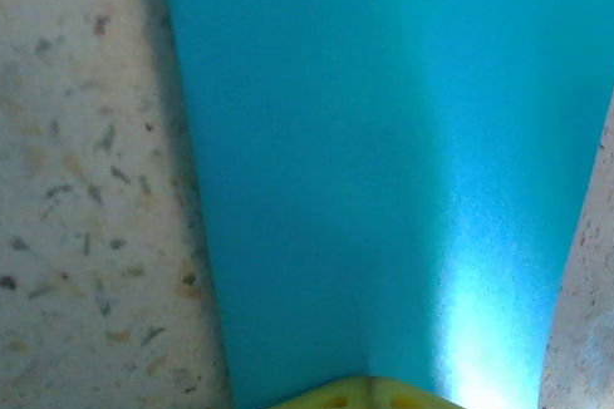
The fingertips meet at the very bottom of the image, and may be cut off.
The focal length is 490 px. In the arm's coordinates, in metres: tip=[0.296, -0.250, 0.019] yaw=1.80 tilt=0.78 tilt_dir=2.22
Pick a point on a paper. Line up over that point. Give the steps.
Paper: at (399, 152)
Going straight down, the gripper lands at: (340, 387)
Error right in the image ≈ 0.011 m
Error up in the image ≈ 0.047 m
Image right, in the arm's axes = (cos(yaw), sin(yaw)) = (cos(1.80), sin(1.80)) = (-0.227, 0.974)
Image up, in the arm's axes = (-sin(yaw), cos(yaw)) = (-0.974, -0.227)
Move = error right × image right + error up × image up = 0.011 × (-0.227, 0.974) + 0.047 × (-0.974, -0.227) = (-0.048, 0.000) m
Goal = tip + move = (0.296, -0.250) + (-0.048, 0.000) = (0.248, -0.250) m
Distance to move = √((-0.048)² + 0.000²) = 0.048 m
Lined up to begin with (within 0.02 m)? 0.048 ≥ 0.02, so no
